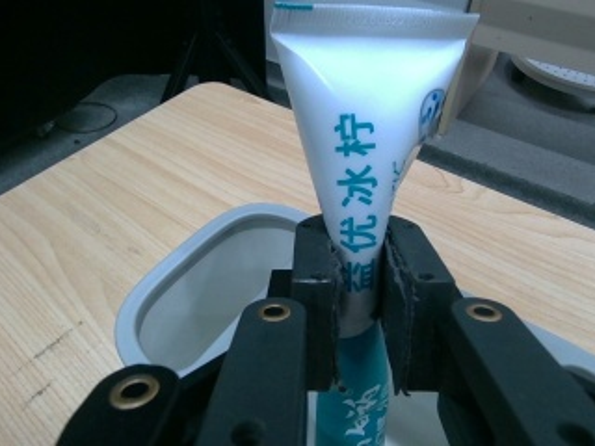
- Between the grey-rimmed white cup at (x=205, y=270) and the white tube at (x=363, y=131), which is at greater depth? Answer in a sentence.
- Of the grey-rimmed white cup at (x=205, y=270) and the white tube at (x=363, y=131), the more remote from the camera is the grey-rimmed white cup.
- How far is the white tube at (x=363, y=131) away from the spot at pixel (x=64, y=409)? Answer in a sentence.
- The distance from the white tube at (x=363, y=131) to the spot at pixel (x=64, y=409) is 223mm.
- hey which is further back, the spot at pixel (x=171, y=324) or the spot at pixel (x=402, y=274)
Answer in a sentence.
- Given the spot at pixel (x=171, y=324) and the spot at pixel (x=402, y=274), the farther one from the lens is the spot at pixel (x=171, y=324).
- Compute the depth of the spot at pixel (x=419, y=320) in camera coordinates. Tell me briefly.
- The spot at pixel (x=419, y=320) is at a depth of 75mm.
